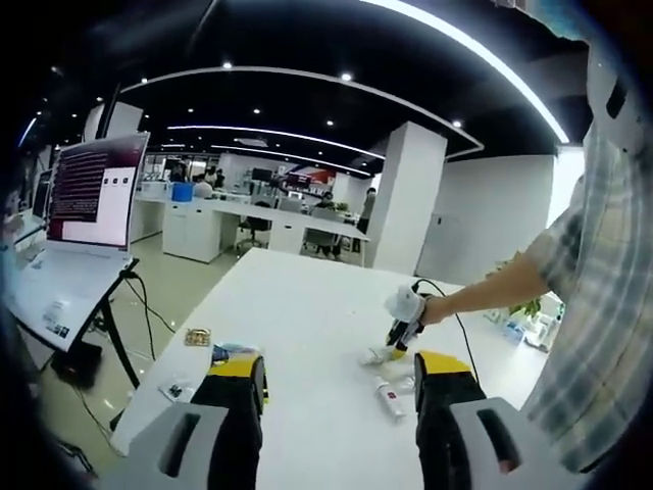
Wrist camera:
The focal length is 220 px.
Q1. Guess how far pixel [240, 342] is from the lens. In cm, please. A rough figure will do. Tell me briefly.
A1. Estimated at 44 cm.

Q2. Between the bare forearm at [490, 291] and the skincare products at [388, 393], what's the distance, in cm? A rough figure will do. Tell me briefly.
A2. Approximately 28 cm.

Q3. How far is the skincare products at [388, 393] from me, looking through this camera, in cm? A rough figure will do. Tell me briefly.
A3. Looks like 35 cm.

Q4. Can you tell how far the bare forearm at [490, 291] is from the camera, in cm? A rough figure will do. Tell me briefly.
A4. Maybe 32 cm.

Q5. Taking depth into account, what's the distance between pixel [499, 245] and pixel [280, 409], in cm? A rough figure will do. Tell me briefly.
A5. Approximately 292 cm.

Q6. How far off is pixel [172, 281] from whoever took this picture, in cm? A rough figure will do. Tell me briefly.
A6. Approximately 175 cm.

Q7. what's the real distance pixel [491, 108] to pixel [240, 342]
In cm, please. A rough figure will do. Tell me briefly.
A7. About 306 cm.

